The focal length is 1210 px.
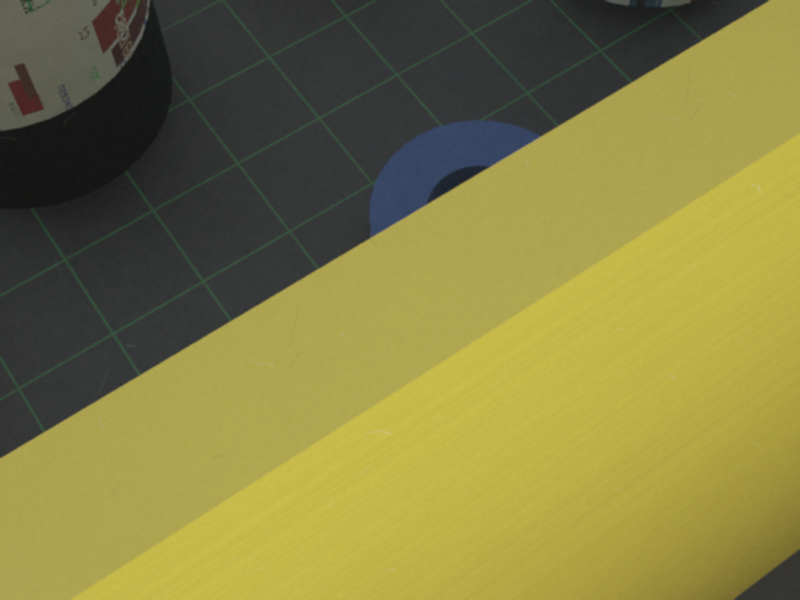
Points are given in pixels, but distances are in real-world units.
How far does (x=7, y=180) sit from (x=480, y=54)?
15.5 cm

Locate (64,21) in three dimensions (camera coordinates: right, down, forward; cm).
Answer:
(-8.7, -7.3, 31.5)

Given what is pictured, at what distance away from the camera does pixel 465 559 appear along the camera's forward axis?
247 millimetres

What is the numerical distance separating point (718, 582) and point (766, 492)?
0.789ft

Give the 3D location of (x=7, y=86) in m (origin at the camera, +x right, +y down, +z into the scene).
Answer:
(-0.104, -0.057, 0.322)

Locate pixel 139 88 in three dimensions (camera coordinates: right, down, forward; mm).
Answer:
(-78, -63, 361)

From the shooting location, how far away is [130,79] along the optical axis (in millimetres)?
354

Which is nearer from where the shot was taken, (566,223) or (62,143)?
(566,223)

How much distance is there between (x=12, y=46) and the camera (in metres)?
0.310

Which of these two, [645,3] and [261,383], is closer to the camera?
[261,383]

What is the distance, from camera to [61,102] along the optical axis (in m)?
0.336

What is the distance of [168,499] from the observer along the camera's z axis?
0.143 meters

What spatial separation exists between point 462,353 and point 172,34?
281 millimetres

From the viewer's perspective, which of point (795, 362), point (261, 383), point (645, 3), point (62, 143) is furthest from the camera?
point (645, 3)

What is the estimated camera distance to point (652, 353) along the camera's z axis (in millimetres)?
210

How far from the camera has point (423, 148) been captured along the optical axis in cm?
35.8

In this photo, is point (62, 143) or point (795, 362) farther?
point (62, 143)

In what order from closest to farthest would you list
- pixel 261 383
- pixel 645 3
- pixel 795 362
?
1. pixel 261 383
2. pixel 795 362
3. pixel 645 3

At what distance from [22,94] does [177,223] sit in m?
0.063

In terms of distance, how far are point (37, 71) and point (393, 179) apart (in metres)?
0.103

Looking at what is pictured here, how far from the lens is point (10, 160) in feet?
1.145

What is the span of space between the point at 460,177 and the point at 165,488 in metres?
0.228

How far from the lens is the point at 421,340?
152 millimetres
